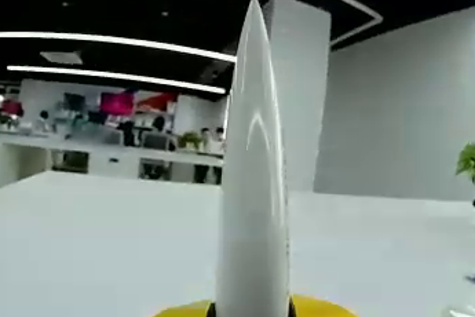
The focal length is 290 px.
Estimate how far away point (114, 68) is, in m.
4.774
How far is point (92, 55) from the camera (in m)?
4.529
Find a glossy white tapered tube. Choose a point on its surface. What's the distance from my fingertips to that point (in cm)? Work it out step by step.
Where the fingertips would meet: at (235, 280), depth ~ 12.4 cm
Glossy white tapered tube: at (252, 263), depth ~ 8.3 cm
Ahead = object depth - fingertip depth = 8.3 - 12.4 = -4.1 cm
Right of the fingertips ~ 0.6 cm
Down from the fingertips ~ -2.2 cm
Distance = sqrt(ahead**2 + right**2 + down**2) = sqrt((-4.1)**2 + 0.6**2 + (-2.2)**2) = 4.7 cm
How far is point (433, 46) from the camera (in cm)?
236.1
